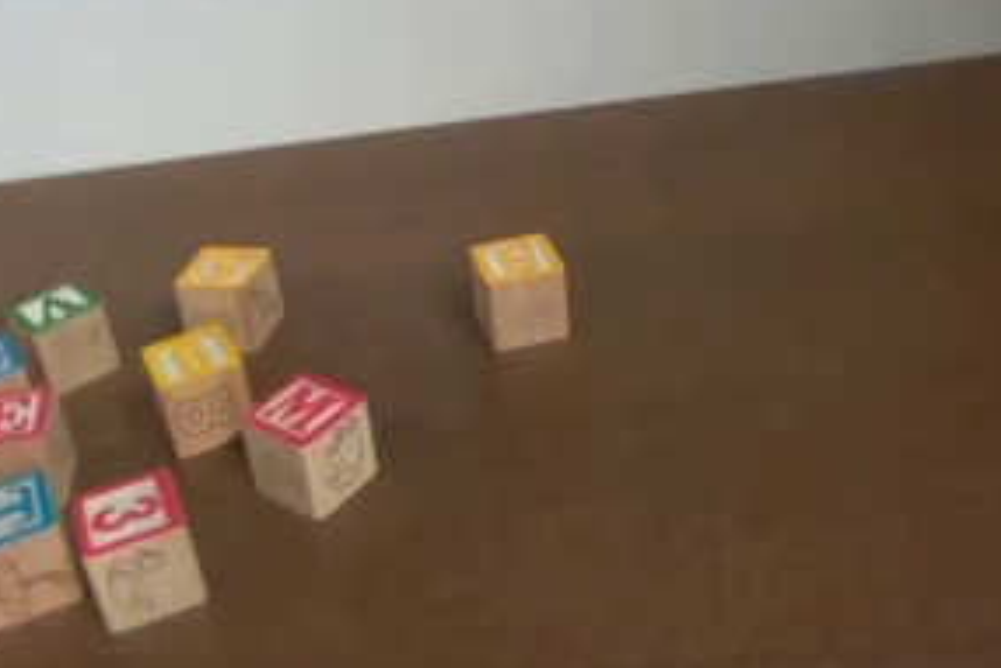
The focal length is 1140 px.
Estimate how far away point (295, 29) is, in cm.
60.1
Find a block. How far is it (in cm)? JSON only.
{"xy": [131, 533], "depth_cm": 32.6}
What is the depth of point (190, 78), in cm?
61.2
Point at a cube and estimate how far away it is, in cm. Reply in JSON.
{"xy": [15, 561], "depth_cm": 32.8}
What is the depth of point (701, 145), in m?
0.569
